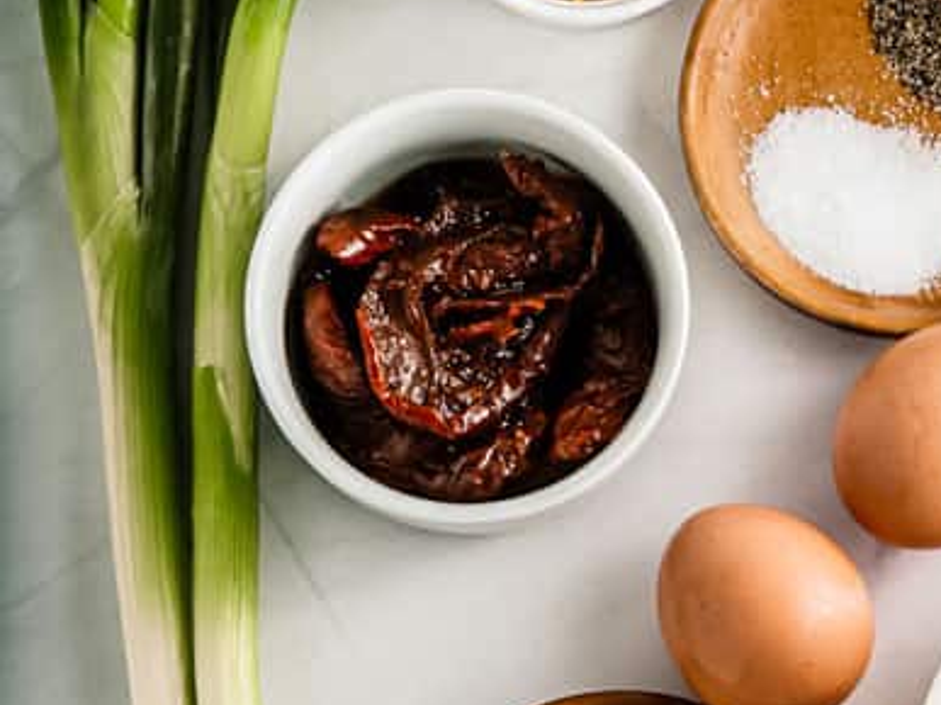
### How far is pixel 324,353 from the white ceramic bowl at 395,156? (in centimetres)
My estimate is 4.8 centimetres.

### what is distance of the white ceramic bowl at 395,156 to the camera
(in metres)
Approximately 0.749 metres.

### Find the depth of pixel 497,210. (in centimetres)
Its depth is about 74.5 centimetres.

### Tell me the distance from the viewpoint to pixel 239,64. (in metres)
It's 0.742 metres away.

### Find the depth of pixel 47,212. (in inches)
About 30.0 inches.

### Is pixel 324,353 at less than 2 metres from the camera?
Yes

